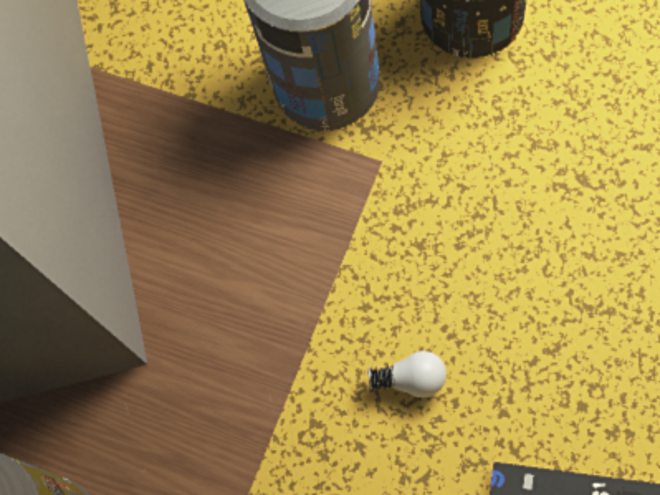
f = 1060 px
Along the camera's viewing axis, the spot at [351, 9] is 54.4 centimeters out.
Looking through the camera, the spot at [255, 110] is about 66.4 centimeters away.
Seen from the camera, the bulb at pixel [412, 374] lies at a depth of 57.2 centimeters.
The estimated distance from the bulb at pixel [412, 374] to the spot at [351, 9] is 19.5 centimeters.
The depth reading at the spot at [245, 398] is 60.2 centimeters.
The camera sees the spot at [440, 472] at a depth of 57.6 centimeters.
